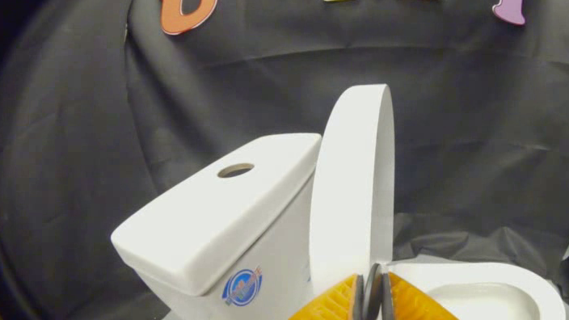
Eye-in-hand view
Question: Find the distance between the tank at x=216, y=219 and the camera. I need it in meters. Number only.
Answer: 0.211

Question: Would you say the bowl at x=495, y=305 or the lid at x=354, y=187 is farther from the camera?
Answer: bowl

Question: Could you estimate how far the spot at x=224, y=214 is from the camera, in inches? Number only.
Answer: 8.6

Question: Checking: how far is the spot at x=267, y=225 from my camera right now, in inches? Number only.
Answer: 10.1

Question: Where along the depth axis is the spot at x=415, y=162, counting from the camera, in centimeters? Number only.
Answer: 88.2

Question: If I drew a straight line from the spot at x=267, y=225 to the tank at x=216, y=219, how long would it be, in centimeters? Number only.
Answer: 6.4

